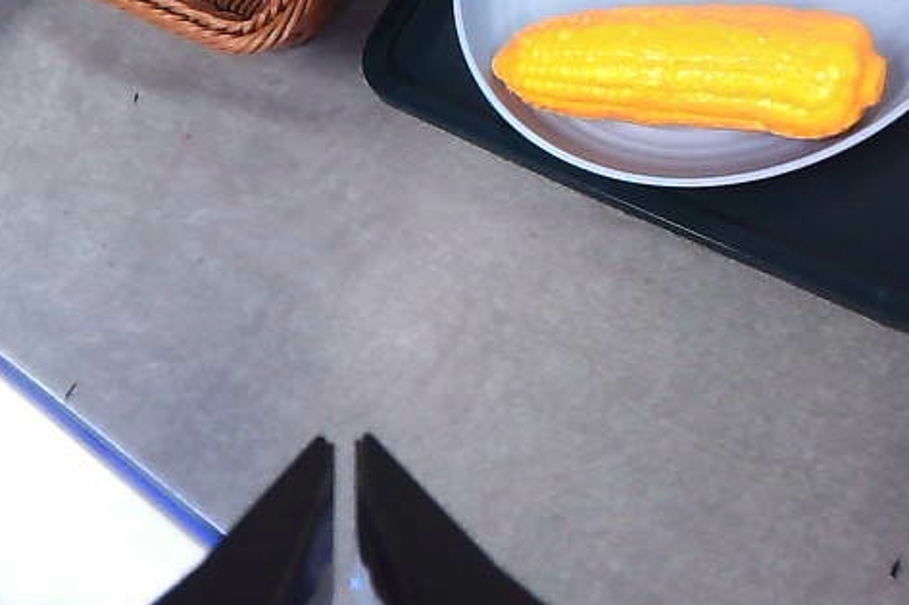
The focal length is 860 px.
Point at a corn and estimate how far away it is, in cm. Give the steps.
Pixel: (744, 68)
Edges: (684, 123), (694, 6)
Apparent size = √((694 - 684)² + (123 - 6)²) = 117 px
True size ≈ 4.2 cm
Distance = focal length · true size / apparent size = 860 · 4.2 / 117 = 30.9 cm
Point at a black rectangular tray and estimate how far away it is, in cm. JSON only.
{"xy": [844, 227], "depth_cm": 31.0}
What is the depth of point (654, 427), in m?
0.32
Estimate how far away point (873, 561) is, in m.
0.28
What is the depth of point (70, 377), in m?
0.43
